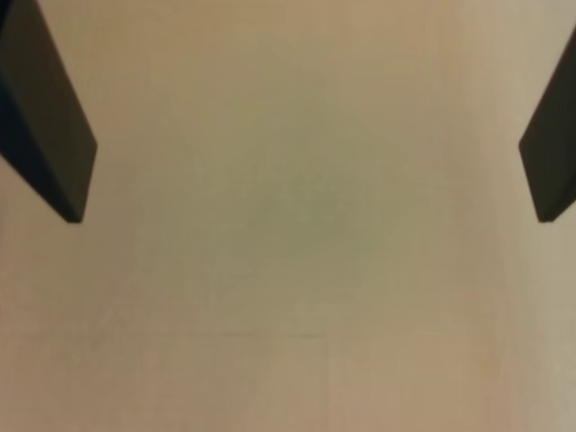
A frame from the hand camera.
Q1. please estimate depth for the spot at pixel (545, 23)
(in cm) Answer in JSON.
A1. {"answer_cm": 43.4}

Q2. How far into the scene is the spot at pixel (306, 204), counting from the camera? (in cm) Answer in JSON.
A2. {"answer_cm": 37.0}

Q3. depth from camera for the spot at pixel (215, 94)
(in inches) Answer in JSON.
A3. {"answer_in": 15.7}

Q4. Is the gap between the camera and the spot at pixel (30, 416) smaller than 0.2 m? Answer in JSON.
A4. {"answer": false}

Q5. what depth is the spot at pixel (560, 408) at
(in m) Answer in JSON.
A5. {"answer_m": 0.331}

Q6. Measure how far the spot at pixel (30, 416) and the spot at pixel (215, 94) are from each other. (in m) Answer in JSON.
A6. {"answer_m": 0.212}

